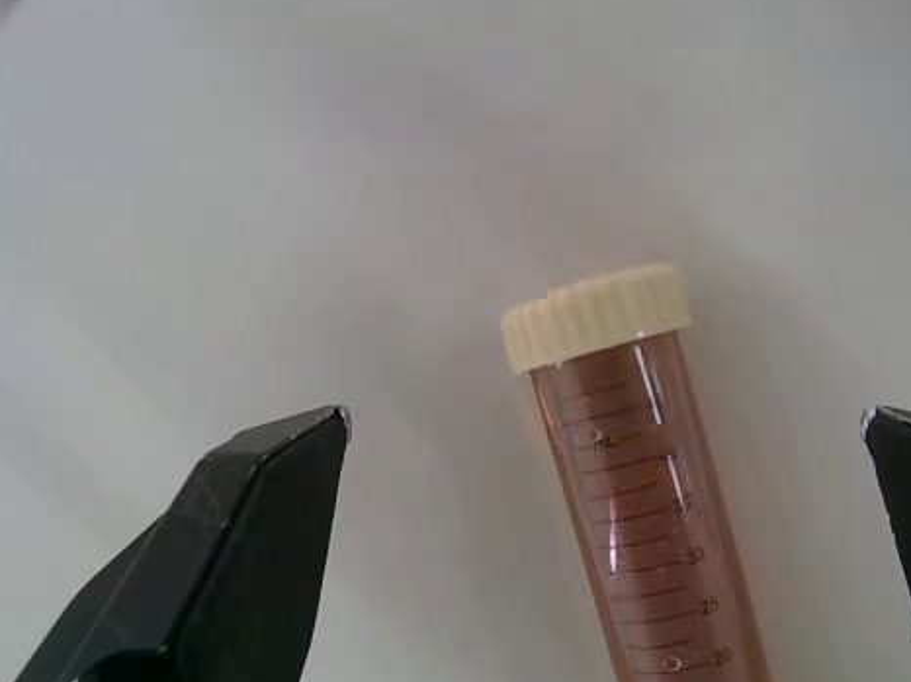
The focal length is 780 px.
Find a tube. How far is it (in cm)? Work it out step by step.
Position in the image: (663, 608)
Edge pixels: (588, 576), (735, 543)
Apparent size = √((735 − 588)² + (576 − 543)²) = 151 px
Actual size ≈ 2.8 cm
Depth = focal length × actual size / apparent size = 780 × 2.8 / 151 = 14.5 cm
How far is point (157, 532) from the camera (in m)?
0.068
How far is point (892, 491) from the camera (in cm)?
9.6
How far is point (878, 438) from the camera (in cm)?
9.9
